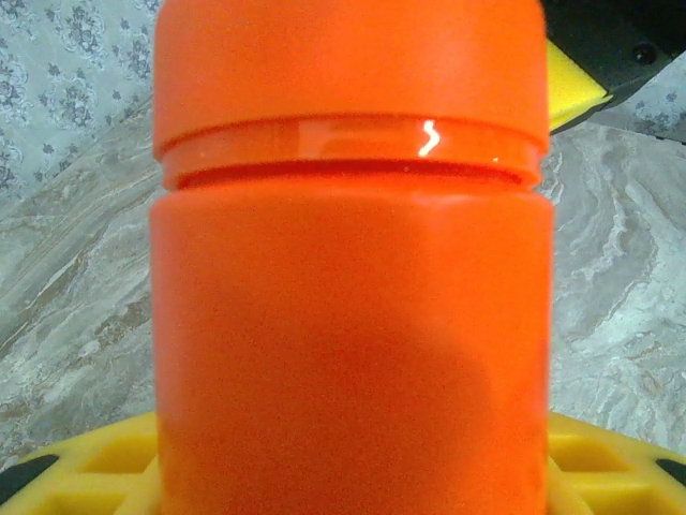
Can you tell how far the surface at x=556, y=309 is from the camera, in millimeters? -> 369 mm.
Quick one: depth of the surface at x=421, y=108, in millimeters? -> 46 mm.
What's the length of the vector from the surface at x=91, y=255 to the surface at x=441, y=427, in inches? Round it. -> 18 in.
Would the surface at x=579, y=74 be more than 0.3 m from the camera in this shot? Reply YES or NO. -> NO.
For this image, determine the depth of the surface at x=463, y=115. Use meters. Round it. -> 0.05 m.
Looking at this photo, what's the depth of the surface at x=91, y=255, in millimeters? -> 409 mm.
